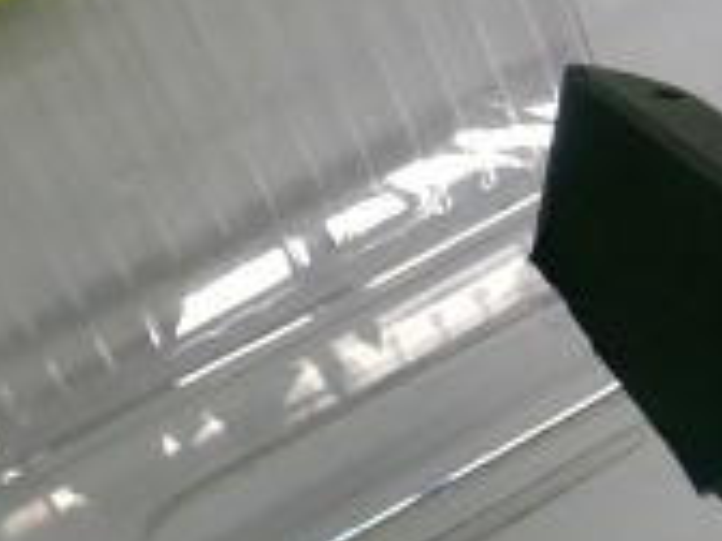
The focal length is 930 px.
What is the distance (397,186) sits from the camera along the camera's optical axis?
0.19m

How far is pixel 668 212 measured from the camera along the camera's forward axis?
9.7 cm

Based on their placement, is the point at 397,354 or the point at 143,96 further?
the point at 397,354

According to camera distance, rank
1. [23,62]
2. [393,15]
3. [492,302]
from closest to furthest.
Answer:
[23,62] < [393,15] < [492,302]

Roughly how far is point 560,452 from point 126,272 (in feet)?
0.34

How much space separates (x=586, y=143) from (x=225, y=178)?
0.276 feet

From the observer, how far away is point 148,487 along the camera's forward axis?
0.19 metres

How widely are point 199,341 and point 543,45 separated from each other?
90 millimetres

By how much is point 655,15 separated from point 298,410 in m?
0.11

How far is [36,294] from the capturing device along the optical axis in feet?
0.55

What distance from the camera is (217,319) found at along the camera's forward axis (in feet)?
0.60

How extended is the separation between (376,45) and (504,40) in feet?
0.09

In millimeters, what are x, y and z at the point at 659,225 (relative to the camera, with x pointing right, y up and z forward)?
(29, 5, 98)

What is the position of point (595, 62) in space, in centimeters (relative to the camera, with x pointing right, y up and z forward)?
(4.6, 4.3, 19.6)

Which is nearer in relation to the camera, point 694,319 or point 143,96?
point 694,319

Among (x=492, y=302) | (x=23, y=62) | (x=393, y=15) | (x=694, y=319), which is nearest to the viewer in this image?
(x=694, y=319)

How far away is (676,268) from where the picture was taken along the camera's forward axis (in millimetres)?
97

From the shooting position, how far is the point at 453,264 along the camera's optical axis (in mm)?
197

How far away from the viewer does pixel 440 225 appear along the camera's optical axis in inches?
7.63

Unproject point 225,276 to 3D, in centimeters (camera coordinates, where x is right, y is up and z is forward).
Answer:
(-2.7, -0.1, 18.1)

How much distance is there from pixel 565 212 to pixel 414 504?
0.11m

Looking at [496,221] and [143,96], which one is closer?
[143,96]

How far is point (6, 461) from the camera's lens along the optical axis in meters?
0.17
